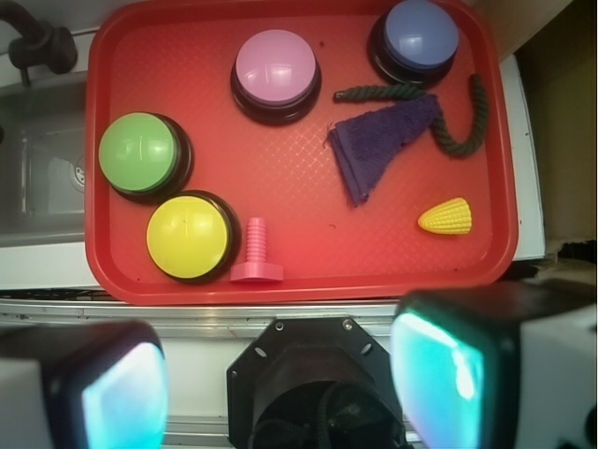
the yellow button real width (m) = 0.07
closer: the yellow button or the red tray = yellow button
